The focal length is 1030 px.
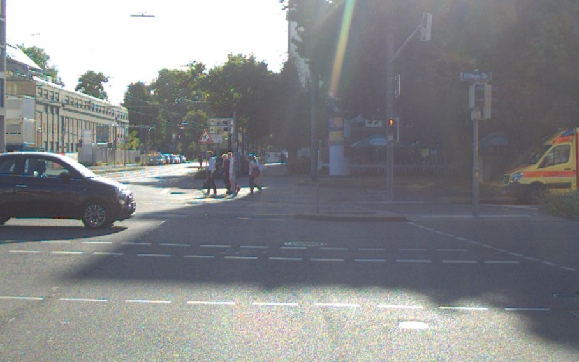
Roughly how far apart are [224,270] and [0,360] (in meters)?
6.79

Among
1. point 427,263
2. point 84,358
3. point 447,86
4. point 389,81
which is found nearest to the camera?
point 84,358

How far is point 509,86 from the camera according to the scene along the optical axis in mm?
44290

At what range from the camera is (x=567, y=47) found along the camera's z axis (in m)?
42.2

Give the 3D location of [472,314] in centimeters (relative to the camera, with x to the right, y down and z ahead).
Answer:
(192, 133, 1078)

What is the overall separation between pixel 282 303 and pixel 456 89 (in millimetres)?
33397

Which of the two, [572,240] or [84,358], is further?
[572,240]

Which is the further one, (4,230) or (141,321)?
(4,230)

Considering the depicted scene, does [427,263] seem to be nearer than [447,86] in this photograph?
Yes

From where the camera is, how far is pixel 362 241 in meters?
19.5

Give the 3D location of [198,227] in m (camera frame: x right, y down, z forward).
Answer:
(-1.92, 0.95, 21.90)

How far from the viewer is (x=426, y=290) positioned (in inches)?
500

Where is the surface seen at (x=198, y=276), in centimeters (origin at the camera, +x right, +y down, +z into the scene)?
(-120, 121, 1366)

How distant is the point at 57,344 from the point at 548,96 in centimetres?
3960

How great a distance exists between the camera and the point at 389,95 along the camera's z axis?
40.6 m

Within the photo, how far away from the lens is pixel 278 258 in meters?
16.3

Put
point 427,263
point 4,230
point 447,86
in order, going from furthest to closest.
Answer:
point 447,86 > point 4,230 > point 427,263

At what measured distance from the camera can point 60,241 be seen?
18.5 meters

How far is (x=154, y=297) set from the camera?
455 inches

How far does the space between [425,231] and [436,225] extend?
145 centimetres

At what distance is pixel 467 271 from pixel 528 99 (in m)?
33.0

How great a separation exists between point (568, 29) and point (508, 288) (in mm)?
30652

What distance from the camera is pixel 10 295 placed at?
1158 cm
